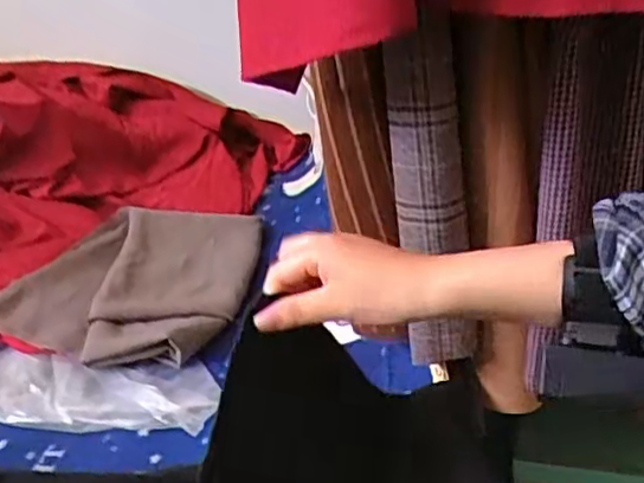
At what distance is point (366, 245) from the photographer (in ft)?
1.519

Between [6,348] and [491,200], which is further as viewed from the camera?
[6,348]

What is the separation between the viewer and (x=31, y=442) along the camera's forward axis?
2.308ft

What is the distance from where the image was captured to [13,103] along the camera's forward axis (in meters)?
0.993

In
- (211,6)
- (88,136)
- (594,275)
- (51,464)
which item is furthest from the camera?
(88,136)

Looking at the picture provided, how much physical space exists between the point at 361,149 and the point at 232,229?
0.429m

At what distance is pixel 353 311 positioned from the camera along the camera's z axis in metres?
0.446

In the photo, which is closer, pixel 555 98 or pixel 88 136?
pixel 555 98

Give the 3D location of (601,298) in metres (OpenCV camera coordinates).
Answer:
(0.155, 0.032, 0.400)

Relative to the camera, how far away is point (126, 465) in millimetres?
684

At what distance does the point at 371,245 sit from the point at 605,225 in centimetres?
14.1

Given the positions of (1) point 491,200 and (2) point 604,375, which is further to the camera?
(1) point 491,200

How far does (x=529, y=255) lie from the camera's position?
1.381ft

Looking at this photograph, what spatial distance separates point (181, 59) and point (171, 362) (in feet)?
1.807

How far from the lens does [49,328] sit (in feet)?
2.570

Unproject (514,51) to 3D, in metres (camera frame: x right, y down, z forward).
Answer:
(0.131, -0.129, 0.492)

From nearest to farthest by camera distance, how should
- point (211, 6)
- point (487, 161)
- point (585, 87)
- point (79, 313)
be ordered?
point (585, 87) → point (487, 161) → point (79, 313) → point (211, 6)

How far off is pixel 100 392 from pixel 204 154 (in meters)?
0.461

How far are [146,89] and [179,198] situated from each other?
0.190m

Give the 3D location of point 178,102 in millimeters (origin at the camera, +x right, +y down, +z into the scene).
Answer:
(-220, -213, 1121)

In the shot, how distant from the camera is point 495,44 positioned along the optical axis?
1.556 feet

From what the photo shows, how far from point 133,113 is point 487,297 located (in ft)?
2.632

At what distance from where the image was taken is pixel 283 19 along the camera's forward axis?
45.0 centimetres
